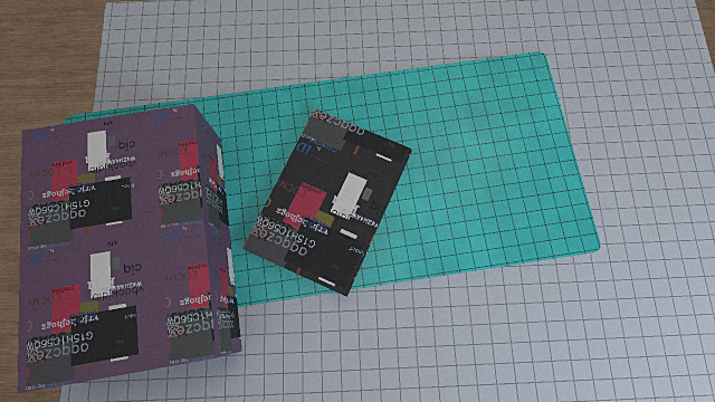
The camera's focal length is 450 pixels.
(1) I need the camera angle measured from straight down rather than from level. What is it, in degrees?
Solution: 15
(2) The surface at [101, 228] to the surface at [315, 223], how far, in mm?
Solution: 212
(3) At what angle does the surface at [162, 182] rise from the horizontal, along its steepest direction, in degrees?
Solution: 0
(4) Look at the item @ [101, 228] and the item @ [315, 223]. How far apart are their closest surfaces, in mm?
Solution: 14
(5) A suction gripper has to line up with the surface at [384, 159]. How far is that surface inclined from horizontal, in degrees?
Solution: 0
